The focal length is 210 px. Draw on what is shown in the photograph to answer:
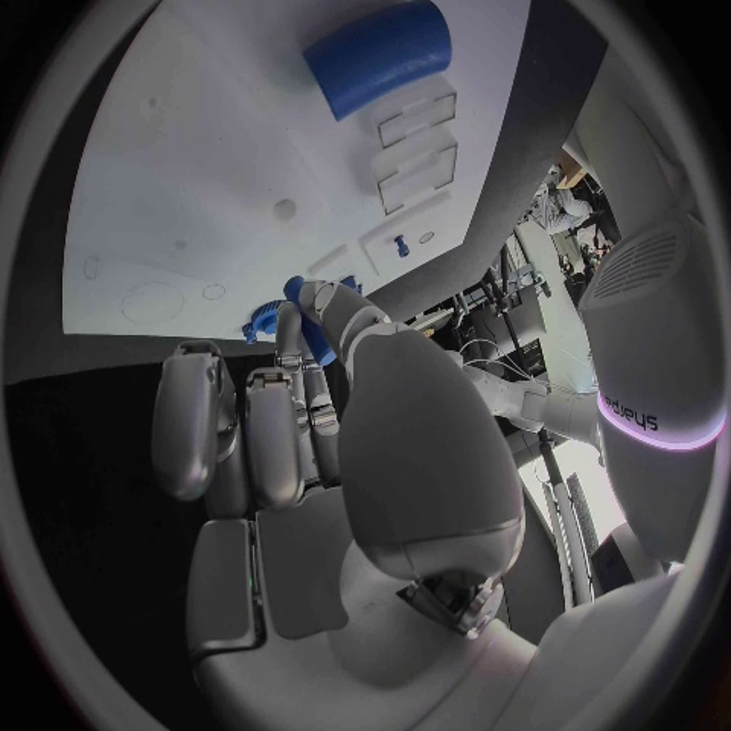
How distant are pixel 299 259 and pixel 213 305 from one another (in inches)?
4.01

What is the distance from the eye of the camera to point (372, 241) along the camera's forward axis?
0.694 ft

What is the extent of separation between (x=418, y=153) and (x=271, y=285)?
0.588ft

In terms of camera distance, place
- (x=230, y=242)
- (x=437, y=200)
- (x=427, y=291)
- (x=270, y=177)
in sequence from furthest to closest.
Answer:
(x=427, y=291) → (x=437, y=200) → (x=230, y=242) → (x=270, y=177)

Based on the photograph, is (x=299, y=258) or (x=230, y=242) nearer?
(x=230, y=242)

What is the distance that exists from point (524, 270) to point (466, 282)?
3.328 ft

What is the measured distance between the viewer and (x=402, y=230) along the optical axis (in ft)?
0.696

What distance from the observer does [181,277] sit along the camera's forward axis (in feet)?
0.421

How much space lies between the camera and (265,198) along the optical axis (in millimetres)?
116

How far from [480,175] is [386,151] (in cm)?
14.2

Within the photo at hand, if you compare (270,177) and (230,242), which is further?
(230,242)

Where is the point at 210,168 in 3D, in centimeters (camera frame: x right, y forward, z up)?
(-8.3, 7.5, 8.8)

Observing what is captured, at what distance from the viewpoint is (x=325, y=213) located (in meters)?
0.157

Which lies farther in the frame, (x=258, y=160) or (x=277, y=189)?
(x=277, y=189)

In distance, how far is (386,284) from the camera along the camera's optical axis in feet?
1.165

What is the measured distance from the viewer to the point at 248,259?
6.19 inches

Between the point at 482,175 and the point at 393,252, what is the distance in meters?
0.135

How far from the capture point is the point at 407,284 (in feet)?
1.337

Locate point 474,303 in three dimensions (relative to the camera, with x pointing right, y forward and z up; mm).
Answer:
(824, 1325, 355)

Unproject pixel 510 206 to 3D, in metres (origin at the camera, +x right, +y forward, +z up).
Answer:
(0.254, 0.251, 0.215)

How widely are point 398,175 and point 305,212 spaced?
0.252ft

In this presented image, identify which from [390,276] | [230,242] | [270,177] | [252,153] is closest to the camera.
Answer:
[252,153]

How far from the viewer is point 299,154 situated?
3.91 inches
